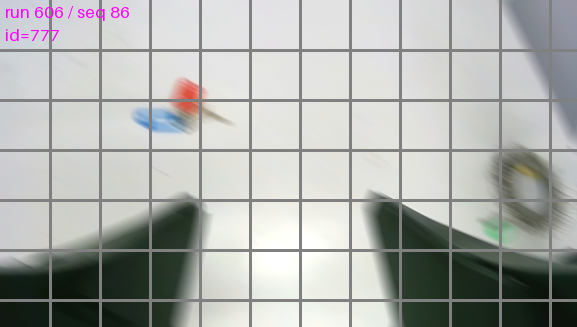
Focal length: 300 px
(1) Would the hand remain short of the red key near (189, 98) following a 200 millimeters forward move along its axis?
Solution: Yes.
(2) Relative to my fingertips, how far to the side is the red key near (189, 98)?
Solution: Left 141 millimeters.
